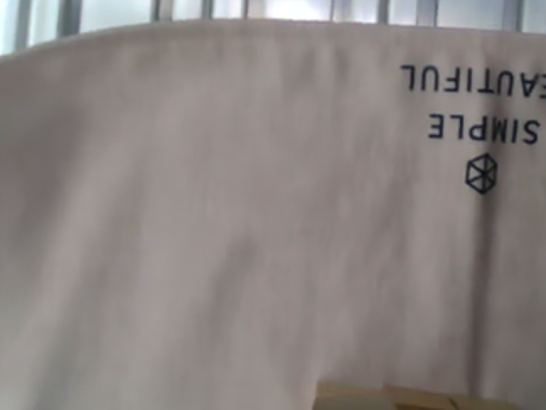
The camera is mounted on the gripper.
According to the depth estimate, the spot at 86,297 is 35.1cm from the camera.
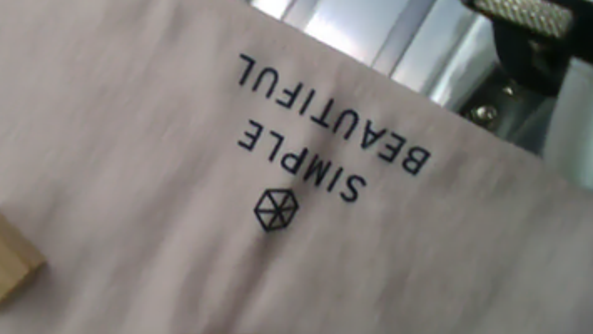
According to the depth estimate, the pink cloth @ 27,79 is 28.1cm from the camera.
